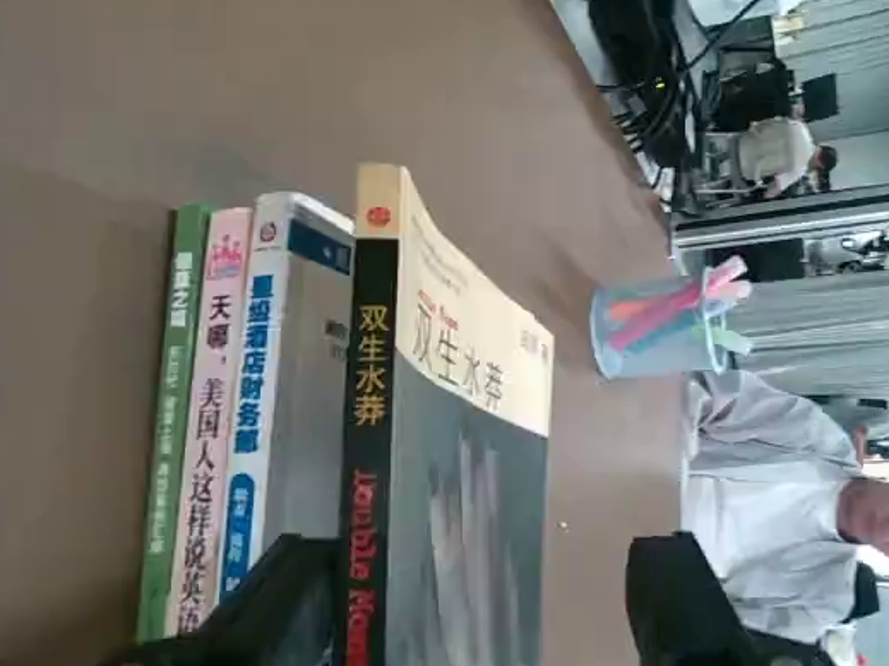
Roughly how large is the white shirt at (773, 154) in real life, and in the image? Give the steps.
Physical size ≈ 51.2 cm
Edge pixels: (739, 154), (812, 154)
Size in the image = 812 − 739 = 73 px
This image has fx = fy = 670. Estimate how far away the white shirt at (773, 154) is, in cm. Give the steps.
Distance from the camera = focal length × physical size / size in the image = 670 × 51.2 / 73 = 469.9 cm
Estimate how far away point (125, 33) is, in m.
0.193
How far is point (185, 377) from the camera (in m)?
0.190
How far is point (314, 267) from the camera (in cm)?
19.3
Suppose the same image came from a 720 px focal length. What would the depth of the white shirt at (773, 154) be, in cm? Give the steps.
Distance from the camera = focal length × physical size / size in the image = 720 × 51.2 / 73 = 505.0 cm
